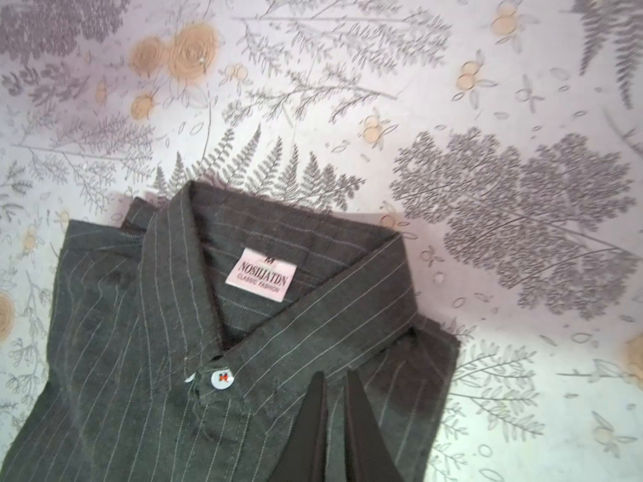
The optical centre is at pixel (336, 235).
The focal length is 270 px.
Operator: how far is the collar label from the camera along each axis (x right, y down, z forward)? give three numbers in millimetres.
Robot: (-40, 21, 151)
